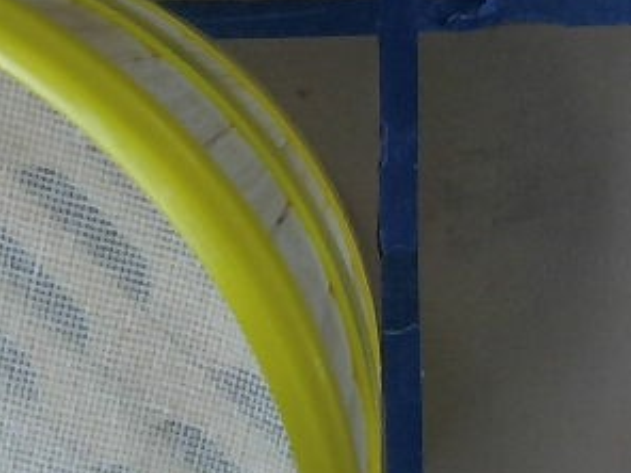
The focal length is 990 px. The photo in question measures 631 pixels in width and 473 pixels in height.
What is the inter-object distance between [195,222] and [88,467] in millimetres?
70

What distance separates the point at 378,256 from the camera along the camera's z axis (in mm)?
263

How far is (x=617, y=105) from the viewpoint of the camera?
0.252m

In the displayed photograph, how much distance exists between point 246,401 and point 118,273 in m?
0.032

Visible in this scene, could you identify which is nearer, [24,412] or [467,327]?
[24,412]

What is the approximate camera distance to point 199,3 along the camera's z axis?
253 millimetres

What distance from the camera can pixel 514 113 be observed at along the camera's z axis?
0.254 m

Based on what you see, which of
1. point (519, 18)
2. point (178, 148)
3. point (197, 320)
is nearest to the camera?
point (178, 148)

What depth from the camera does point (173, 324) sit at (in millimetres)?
179

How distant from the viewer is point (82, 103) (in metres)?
0.138

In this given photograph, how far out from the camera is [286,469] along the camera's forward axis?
7.07 inches

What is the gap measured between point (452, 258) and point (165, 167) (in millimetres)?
137

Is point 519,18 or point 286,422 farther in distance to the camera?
point 519,18

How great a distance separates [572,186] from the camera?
256 mm

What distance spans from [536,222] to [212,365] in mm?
114

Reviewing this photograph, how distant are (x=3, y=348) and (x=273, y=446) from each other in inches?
2.06

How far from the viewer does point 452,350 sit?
0.267 meters

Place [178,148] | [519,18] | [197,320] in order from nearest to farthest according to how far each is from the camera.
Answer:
[178,148], [197,320], [519,18]

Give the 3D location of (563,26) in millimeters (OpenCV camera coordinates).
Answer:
(63, -53, 249)

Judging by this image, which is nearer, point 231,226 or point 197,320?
point 231,226

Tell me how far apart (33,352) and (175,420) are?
29mm

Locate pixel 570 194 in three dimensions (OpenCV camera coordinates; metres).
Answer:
(0.067, -0.011, 0.257)

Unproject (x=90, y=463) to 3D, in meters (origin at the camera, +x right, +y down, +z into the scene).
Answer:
(-0.041, 0.042, 0.187)
